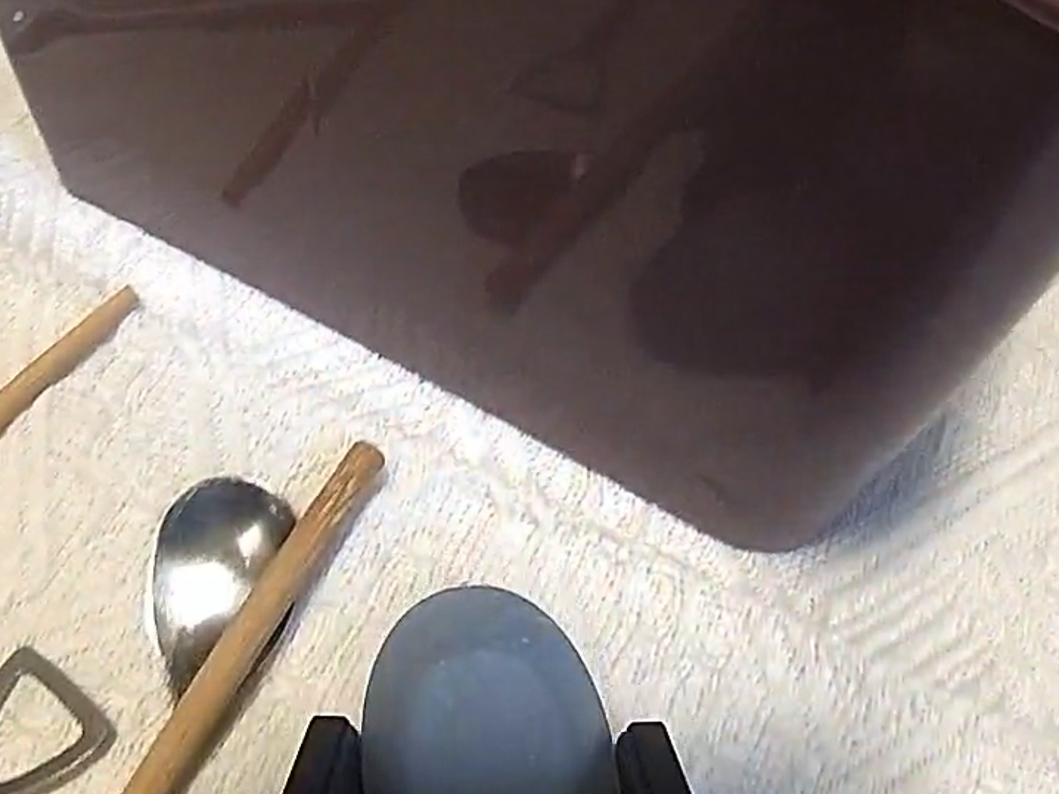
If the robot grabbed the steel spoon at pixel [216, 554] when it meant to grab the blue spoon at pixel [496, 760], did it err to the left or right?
left
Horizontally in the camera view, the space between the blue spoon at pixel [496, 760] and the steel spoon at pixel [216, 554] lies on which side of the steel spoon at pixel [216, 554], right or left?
right
